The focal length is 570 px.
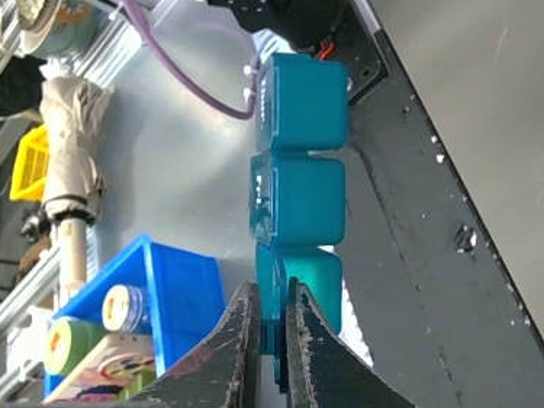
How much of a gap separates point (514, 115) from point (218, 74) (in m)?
0.368

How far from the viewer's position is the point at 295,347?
0.099 m

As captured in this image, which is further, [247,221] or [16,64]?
[16,64]

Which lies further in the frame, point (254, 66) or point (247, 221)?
point (254, 66)

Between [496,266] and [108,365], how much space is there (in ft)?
1.039

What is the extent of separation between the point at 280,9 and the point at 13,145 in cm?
317.2

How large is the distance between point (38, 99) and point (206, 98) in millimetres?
1162

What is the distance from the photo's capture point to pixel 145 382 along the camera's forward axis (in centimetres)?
47.6

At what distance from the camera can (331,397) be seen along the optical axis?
7.6 cm

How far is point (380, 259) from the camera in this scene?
0.423 meters

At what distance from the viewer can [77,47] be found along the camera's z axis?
0.966 m

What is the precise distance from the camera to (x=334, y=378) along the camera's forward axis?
0.276 feet

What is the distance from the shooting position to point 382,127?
1.503 ft

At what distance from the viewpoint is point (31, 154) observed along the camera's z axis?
280.2cm

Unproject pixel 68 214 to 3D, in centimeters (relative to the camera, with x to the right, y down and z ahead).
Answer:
(-26.1, 1.3, 73.9)

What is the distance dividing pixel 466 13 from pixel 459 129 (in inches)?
3.73

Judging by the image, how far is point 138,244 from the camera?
1.686 feet

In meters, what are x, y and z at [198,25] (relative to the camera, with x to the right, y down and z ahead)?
(-0.092, -0.224, 0.720)

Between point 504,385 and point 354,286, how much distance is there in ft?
0.438

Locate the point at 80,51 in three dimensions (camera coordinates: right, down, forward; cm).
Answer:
(-32.4, -25.8, 97.6)

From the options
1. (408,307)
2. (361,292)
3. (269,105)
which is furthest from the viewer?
(361,292)

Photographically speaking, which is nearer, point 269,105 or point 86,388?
point 269,105

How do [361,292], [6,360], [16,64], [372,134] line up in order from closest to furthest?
[361,292]
[372,134]
[6,360]
[16,64]
